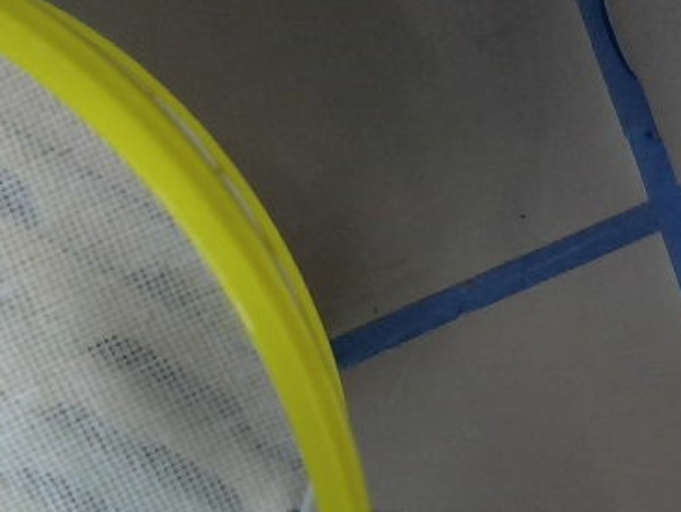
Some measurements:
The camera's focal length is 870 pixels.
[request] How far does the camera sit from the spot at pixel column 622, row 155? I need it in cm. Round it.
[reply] About 26cm from the camera.
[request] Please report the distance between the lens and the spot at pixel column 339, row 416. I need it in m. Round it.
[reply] 0.13m.
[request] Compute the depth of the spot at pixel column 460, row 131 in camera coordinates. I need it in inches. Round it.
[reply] Close to 10in.
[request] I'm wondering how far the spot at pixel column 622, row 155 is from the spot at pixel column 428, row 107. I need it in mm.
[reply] Roughly 61mm in a straight line.
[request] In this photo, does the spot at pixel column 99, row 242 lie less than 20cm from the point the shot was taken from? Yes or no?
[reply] yes
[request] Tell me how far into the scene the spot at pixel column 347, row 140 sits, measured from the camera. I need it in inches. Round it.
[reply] Its depth is about 10in.
